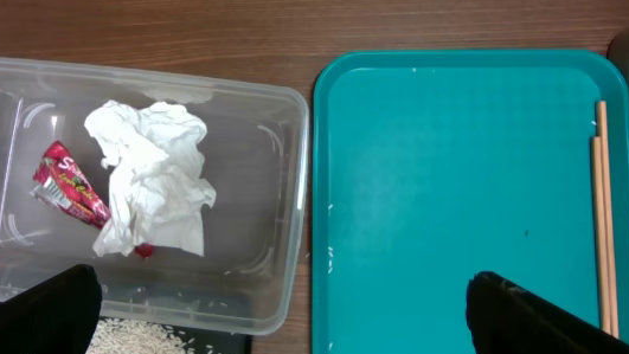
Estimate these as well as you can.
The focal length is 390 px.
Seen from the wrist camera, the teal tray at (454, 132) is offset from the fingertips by 6.7 inches right.
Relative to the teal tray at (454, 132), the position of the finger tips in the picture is lower.
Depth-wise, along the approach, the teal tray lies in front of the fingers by 11.2 inches.
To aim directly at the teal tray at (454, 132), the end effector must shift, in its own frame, down.
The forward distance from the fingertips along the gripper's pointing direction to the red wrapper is 9.0 inches.
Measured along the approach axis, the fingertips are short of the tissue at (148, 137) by 9.8 inches.
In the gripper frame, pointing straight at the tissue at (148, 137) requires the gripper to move down.
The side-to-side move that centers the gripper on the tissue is 4.9 inches left.
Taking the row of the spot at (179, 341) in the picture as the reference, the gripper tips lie above it.
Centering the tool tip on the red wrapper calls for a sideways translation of 8.0 inches left.
